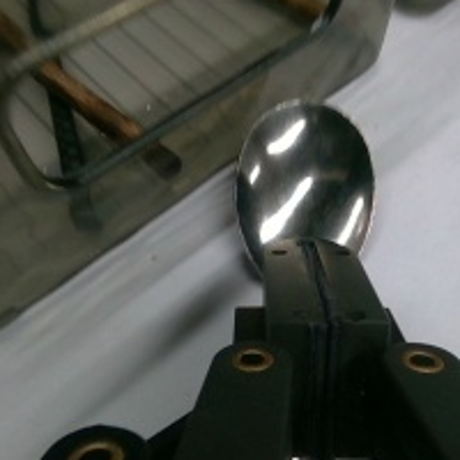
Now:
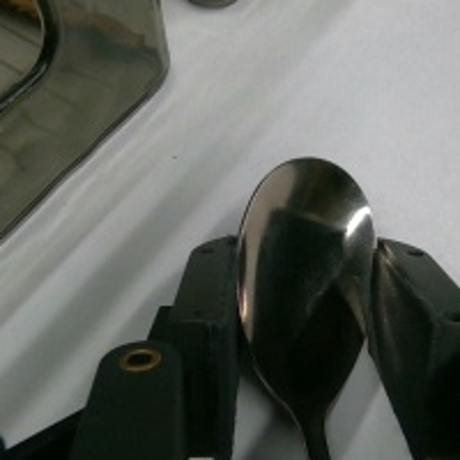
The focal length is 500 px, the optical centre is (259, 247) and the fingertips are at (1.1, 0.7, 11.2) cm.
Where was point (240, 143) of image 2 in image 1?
[432, 126]
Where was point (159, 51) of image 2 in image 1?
[376, 43]
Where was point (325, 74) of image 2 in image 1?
out of view
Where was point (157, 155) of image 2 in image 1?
[362, 122]
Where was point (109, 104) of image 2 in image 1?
[336, 74]
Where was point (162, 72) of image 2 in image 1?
[373, 59]
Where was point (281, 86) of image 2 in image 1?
out of view
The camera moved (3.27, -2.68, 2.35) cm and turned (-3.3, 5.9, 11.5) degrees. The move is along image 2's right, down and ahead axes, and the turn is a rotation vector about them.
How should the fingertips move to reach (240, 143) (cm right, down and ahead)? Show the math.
Match in image 1: (432, 126)
Lens distortion: small
With the camera's turn undone = (432, 126) rotated by (3.3, -5.9, -11.5) degrees = (349, 72)
Disparity in x = 349 - 240 = 109 px
Pixels from centre = 349 - 259 = 90 px
Depth = (focal length · move right - pixels from centre · move ahead) / disparity = (500 · 3.27 - 90 · 2.35) / 109 = (1635 - 211.5) / 109 = 1423.5 / 109 = 13.1 cm
Right of the camera = (x - centre x) · depth / focal length = (240 - 259) · 13.1 / 500 = -0.5 cm
Down from the camera = (y - centre y) · depth / focal length = (143 - 247) · 13.1 / 500 = -2.7 cm
From the fingertips = (right, down, depth) - fingertips = (-0.5, -2.7, 13.1) - (1.1, 0.7, 11.2) = (-1.6, -3.4, 1.9) cm
Between the fingers? no
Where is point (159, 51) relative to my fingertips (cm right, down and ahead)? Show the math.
Match in image 1: (376, 43)
Lens distortion: small
With the camera's turn undone = (376, 43) rotated by (3.3, -5.9, -11.5) degrees = (279, -3)
Disparity in x = 279 - 159 = 120 px
Pixels from centre = 279 - 259 = 20 px
Depth = (focal length · move right - pixels from centre · move ahead) / disparity = (500 · 3.27 - 20 · 2.35) / 120 = (1635 - 47) / 120 = 1588 / 120 = 13.2 cm
Right of the camera = (x - centre x) · depth / focal length = (159 - 259) · 13.2 / 500 = -2.6 cm
Down from the camera = (y - centre y) · depth / focal length = (51 - 247) · 13.2 / 500 = -5.2 cm
From the fingertips = (right, down, depth) - fingertips = (-2.6, -5.2, 13.2) - (1.1, 0.7, 11.2) = (-3.7, -5.9, 2.0) cm
Between the fingers? no
